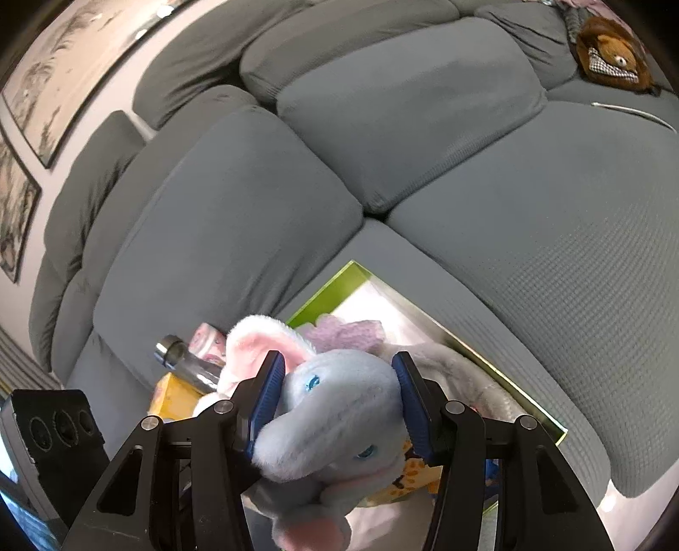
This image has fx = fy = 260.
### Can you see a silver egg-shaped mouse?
No.

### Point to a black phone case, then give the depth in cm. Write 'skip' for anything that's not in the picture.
skip

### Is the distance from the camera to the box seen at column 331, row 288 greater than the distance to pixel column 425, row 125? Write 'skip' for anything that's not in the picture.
No.

